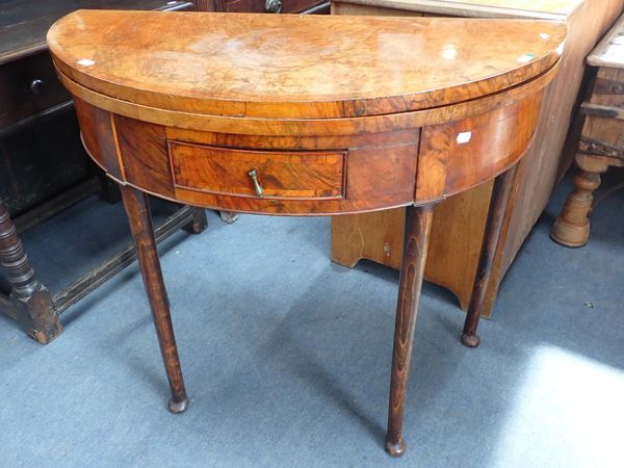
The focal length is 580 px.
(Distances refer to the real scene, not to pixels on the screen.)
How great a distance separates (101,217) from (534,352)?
1461 mm

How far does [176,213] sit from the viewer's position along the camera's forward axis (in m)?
1.83

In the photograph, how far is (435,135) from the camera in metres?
0.78

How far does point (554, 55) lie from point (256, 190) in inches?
19.4

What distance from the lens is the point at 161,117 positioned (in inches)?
30.5

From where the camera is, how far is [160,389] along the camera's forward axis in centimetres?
138

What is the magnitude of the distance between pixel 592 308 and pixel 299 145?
1207 millimetres

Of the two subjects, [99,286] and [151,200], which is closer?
[99,286]

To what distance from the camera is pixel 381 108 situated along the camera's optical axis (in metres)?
0.73

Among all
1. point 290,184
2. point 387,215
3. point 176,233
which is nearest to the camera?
point 290,184

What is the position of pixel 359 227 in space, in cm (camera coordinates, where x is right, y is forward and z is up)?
(14, 167, 2)

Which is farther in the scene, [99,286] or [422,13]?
[99,286]

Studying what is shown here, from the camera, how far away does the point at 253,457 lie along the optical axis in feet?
4.00

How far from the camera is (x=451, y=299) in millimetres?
1640

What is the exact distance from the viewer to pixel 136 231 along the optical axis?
1039 millimetres

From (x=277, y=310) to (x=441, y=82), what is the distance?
976 millimetres

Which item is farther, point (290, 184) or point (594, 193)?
point (594, 193)

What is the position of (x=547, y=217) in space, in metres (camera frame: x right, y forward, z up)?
(0.81, 1.99, 0.06)

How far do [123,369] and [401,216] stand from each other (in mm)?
821

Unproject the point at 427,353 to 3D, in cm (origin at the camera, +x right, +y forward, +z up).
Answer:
(30, 147, -30)

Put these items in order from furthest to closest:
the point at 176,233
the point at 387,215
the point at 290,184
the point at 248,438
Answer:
the point at 176,233 → the point at 387,215 → the point at 248,438 → the point at 290,184

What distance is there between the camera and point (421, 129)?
0.77 meters

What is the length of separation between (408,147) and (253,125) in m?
0.21
